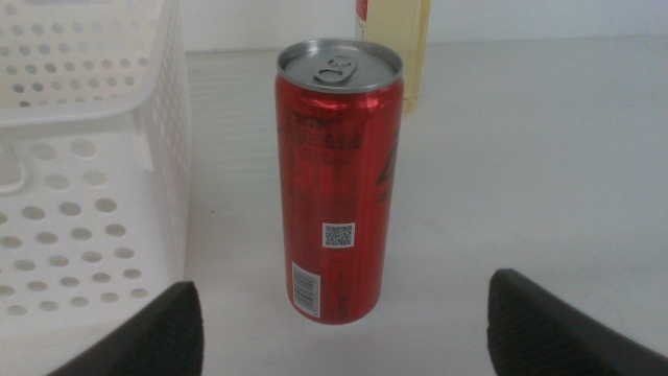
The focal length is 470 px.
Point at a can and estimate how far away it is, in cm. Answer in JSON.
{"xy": [340, 188], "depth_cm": 20.1}
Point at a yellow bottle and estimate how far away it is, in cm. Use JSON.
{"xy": [397, 37], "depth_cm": 42.1}
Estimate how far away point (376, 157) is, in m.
0.197
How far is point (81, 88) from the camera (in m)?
0.393
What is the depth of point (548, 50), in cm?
63.2
